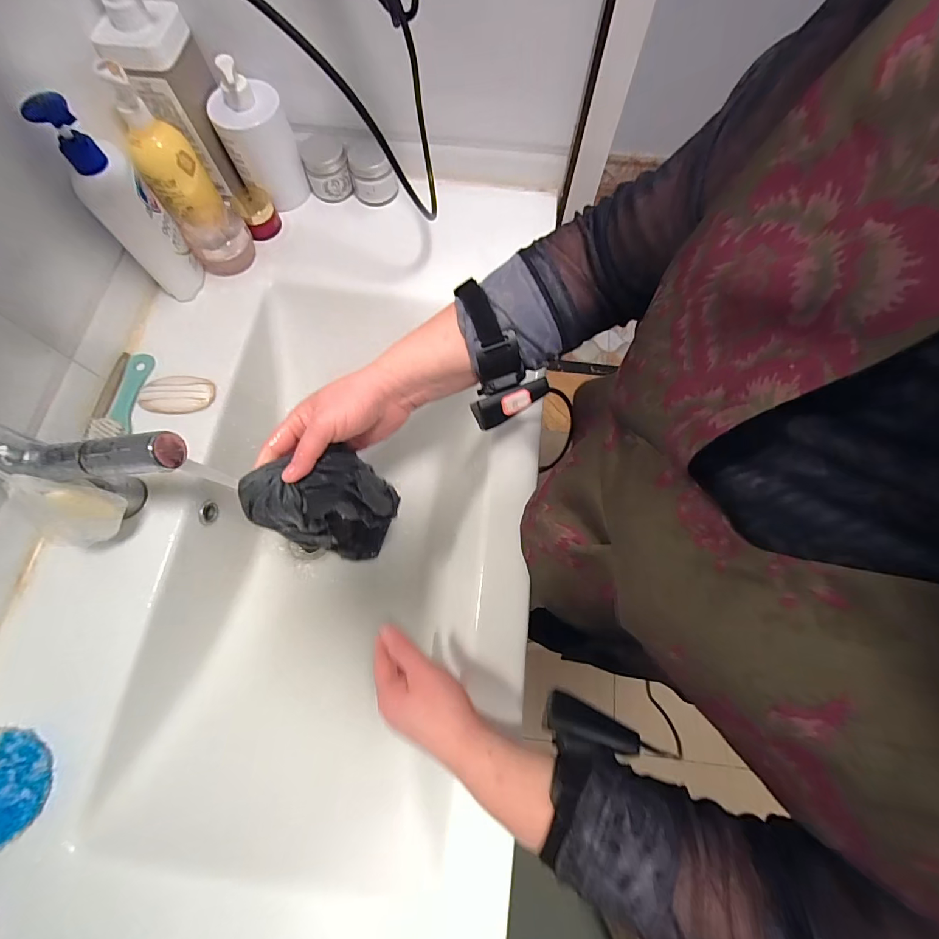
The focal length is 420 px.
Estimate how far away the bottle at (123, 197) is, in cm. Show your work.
Edge pixels: (40, 91), (190, 301)
Actual size ≈ 28.0 cm
Size in pixels = √((190 - 40)² + (301 - 91)²) = 258 px
Depth = focal length · actual size / size in pixels = 420 · 28.0 / 258 = 45.6 cm
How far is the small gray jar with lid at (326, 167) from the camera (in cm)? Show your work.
Edge pixels: (316, 133), (337, 203)
Actual size ≈ 9.8 cm
Size in pixels = √((337 - 316)² + (203 - 133)²) = 73 px
Depth = focal length · actual size / size in pixels = 420 · 9.8 / 73 = 56.4 cm
